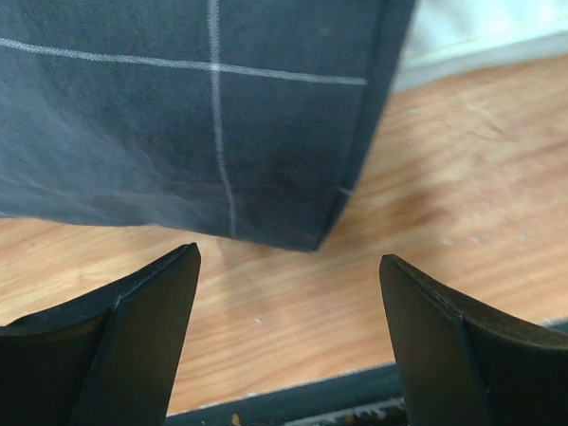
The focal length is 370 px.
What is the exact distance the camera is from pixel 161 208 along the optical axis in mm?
135

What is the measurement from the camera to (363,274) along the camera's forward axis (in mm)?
157

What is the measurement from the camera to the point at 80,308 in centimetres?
8.4

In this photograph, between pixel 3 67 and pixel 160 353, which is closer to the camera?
pixel 3 67

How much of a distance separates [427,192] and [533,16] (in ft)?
0.22

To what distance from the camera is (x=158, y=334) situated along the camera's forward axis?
0.356 feet

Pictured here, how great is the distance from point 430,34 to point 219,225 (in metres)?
0.10

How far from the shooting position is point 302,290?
16.6 centimetres

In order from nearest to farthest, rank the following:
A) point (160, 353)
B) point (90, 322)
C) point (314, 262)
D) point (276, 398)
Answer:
point (90, 322) → point (160, 353) → point (314, 262) → point (276, 398)

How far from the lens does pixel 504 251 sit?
142mm

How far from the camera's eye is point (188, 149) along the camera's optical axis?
0.322 feet

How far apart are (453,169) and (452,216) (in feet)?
0.06

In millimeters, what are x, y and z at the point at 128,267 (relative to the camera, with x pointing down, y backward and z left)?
(27, -184, 77)

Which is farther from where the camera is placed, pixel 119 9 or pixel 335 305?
pixel 335 305

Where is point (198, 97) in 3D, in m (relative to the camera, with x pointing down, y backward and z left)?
(-0.027, -0.087, 0.020)

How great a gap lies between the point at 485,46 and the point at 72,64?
0.12 metres

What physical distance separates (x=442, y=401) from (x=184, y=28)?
0.335ft

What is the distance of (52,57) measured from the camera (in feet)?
0.27

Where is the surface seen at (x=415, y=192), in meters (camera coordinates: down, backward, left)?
(-0.008, -0.144, -0.052)

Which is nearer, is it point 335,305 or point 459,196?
point 459,196

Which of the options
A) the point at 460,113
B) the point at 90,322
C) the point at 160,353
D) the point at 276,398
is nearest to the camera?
the point at 90,322

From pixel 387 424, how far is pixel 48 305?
0.19 meters

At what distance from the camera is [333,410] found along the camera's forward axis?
7.04 inches
